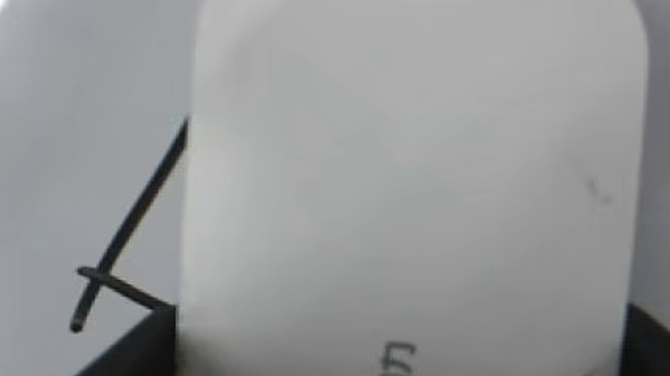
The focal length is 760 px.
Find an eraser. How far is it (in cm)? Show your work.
Location: (411, 241)
Edges: (183, 262), (630, 271)
Apparent size = √((630 - 183)² + (271 - 262)²) = 447 px
Real size ≈ 6.0 cm
Depth = focal length × real size / apparent size = 760 × 6.0 / 447 = 10.2 cm
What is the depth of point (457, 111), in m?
0.101
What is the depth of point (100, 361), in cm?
9.8
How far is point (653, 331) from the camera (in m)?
0.106
